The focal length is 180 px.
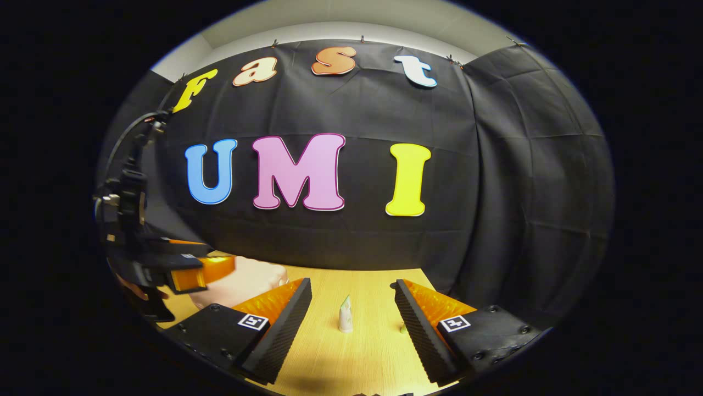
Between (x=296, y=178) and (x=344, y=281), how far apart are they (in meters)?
0.498

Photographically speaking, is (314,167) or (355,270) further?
(355,270)

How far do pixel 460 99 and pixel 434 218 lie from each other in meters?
0.710

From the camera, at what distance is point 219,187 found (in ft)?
1.992

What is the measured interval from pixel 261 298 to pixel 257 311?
1.9cm

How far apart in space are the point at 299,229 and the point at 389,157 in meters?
0.475

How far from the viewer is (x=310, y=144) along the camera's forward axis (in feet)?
1.975

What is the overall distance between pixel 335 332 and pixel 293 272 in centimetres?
42.1

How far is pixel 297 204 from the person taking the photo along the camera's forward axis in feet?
2.144

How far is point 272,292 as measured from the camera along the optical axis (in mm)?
106

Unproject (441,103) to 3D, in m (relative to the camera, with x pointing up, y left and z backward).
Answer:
(0.529, -0.419, -0.624)

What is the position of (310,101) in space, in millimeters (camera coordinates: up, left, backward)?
(460, 167, -581)

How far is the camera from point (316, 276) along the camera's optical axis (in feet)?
2.255

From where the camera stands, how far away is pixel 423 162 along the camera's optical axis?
0.643m

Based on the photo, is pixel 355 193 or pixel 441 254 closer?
pixel 355 193

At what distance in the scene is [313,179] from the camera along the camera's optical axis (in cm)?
62.9

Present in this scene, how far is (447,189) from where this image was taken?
2.205ft

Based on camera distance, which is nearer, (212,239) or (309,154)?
(309,154)

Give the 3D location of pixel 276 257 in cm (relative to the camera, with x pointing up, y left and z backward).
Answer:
(-28.9, 35.3, -73.7)

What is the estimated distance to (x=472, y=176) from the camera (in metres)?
0.671

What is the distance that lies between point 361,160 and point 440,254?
59.9cm
